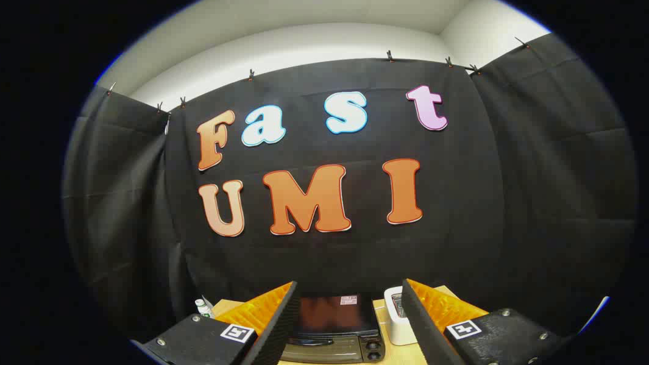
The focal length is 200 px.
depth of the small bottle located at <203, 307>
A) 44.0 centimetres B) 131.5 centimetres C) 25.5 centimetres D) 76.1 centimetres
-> A)
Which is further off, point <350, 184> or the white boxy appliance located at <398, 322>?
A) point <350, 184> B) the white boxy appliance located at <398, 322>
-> A)
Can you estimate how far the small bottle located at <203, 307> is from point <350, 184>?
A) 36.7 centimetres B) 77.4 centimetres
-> B)
